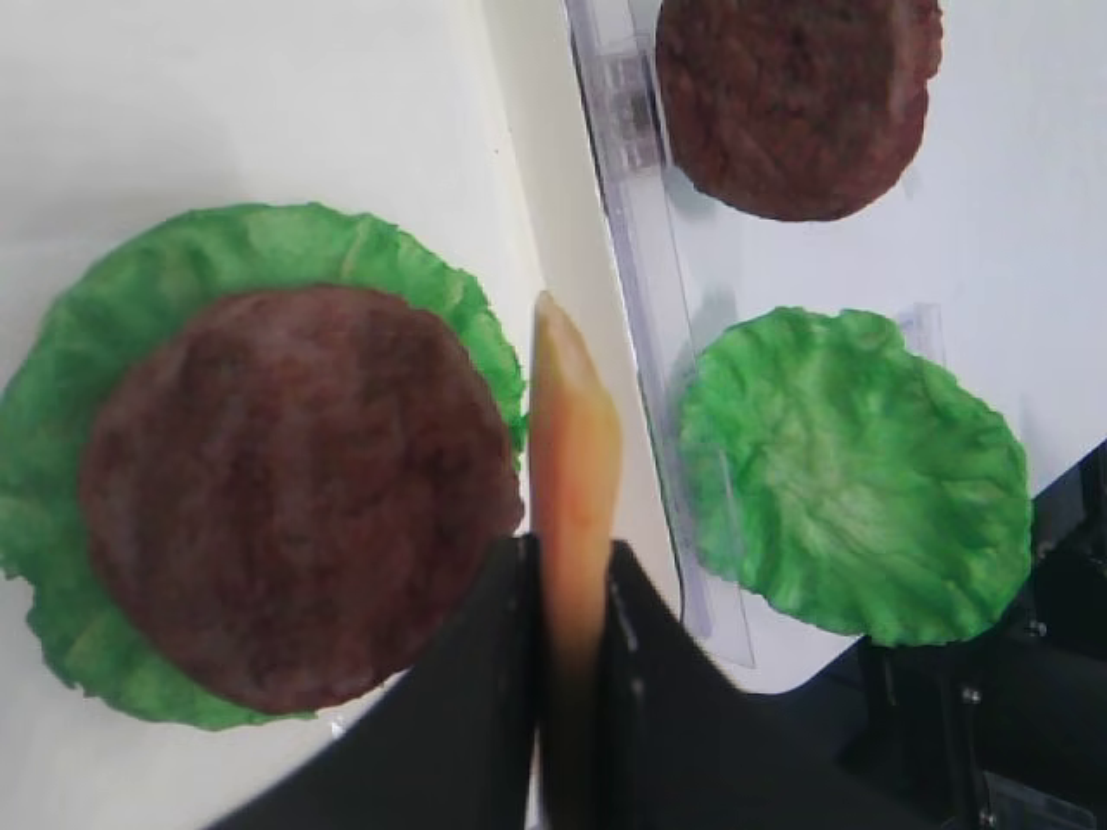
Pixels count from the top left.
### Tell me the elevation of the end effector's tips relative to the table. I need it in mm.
The drop is 115 millimeters.

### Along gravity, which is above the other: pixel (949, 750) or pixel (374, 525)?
It's pixel (374, 525).

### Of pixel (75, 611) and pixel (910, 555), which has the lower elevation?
Pixel (75, 611) is lower.

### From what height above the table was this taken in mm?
It's 210 millimeters up.

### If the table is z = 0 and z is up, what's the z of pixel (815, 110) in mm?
It's 61 millimeters up.

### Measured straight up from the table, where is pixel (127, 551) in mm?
It's 44 millimeters up.

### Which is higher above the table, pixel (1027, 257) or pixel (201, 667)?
It's pixel (201, 667).

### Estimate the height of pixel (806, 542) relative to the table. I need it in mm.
It's 33 millimeters up.

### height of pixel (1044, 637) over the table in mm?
It's 16 millimeters up.

